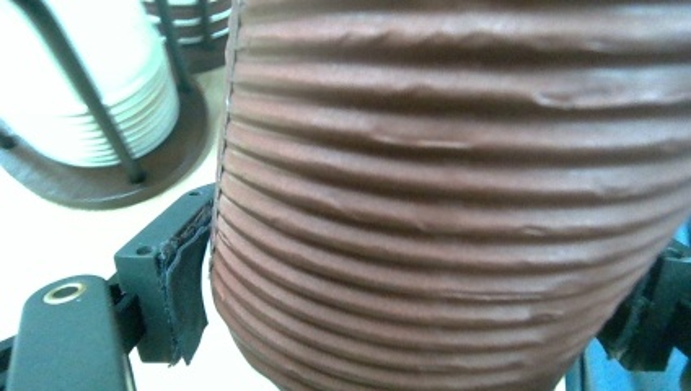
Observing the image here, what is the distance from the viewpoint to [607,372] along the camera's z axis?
17.9 cm

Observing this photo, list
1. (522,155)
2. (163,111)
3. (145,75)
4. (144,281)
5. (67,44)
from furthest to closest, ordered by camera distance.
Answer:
(163,111) → (145,75) → (67,44) → (144,281) → (522,155)

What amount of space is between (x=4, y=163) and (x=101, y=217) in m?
0.052

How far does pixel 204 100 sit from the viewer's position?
21.7cm

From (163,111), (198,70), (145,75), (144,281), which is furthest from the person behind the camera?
(198,70)

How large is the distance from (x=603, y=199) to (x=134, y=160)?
18.6 cm

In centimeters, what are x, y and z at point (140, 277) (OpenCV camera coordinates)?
(-3.8, 1.5, 6.6)

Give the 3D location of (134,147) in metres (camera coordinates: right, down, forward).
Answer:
(-0.108, -0.025, 0.180)

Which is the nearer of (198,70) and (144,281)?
(144,281)

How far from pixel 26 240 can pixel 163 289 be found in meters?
0.159

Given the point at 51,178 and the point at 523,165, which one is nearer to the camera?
the point at 523,165

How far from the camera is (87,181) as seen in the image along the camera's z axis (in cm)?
18.0

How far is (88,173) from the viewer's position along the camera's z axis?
0.181 m

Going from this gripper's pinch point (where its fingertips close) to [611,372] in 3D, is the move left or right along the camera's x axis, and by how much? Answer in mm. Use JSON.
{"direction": "right", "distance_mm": 125}

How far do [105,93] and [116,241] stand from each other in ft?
0.249

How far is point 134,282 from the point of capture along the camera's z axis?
0.066 metres

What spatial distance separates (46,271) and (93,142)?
66 millimetres

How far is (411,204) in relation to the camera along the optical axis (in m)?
0.042

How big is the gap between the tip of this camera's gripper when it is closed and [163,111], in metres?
0.138

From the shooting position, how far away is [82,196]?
0.581 feet

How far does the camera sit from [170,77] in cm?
18.7

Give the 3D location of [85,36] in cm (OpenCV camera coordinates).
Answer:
(-9.6, -5.9, 12.9)

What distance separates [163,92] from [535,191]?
0.188 m

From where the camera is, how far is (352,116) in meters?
0.041

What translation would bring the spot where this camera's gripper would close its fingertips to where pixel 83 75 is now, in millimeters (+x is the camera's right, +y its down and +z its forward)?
(-98, -42, 7)

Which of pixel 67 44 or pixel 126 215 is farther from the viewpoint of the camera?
pixel 126 215

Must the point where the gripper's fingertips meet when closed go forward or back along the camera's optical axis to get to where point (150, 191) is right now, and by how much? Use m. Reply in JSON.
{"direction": "forward", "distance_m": 0.078}
